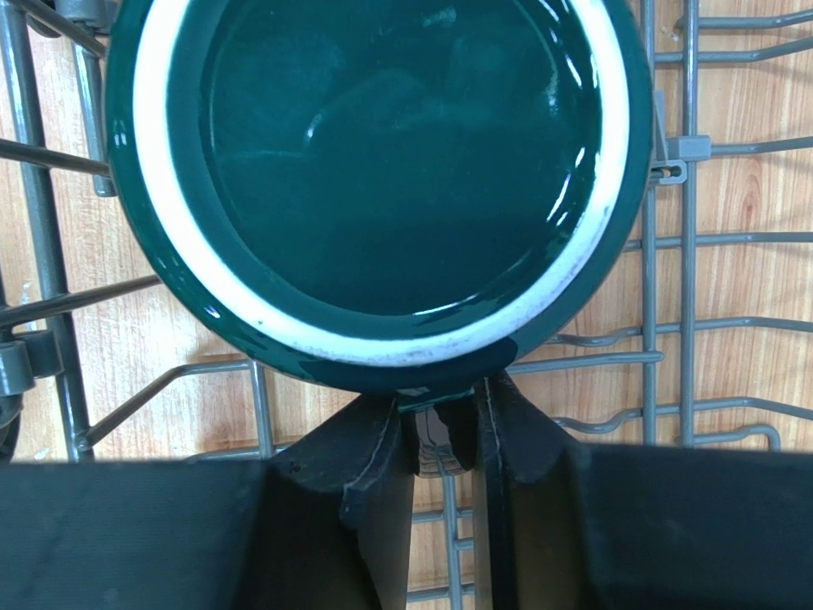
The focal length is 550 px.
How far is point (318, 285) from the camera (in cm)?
9.9
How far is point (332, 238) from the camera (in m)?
0.099
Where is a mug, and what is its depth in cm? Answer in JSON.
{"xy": [382, 151], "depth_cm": 9.8}
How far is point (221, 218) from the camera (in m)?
0.094
